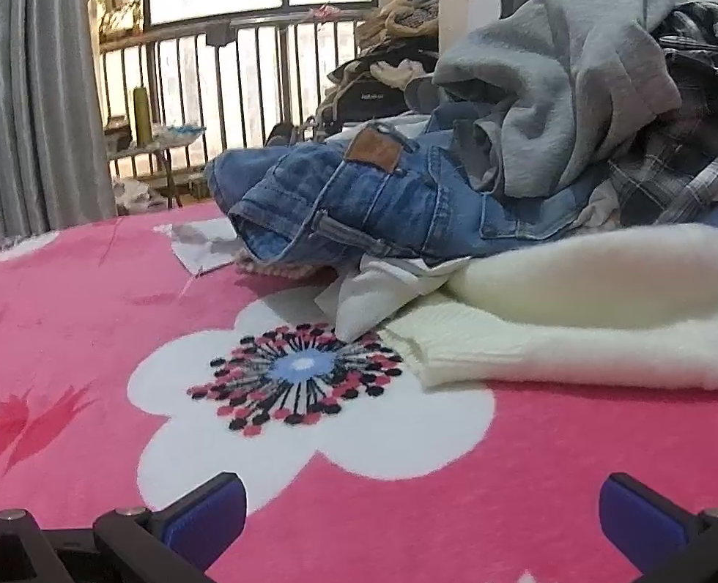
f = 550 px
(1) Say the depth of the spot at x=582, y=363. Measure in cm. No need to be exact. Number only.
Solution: 31
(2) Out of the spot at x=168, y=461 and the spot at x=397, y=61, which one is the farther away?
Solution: spot at x=397, y=61
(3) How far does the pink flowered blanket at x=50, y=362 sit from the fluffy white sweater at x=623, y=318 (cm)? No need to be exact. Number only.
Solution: 46
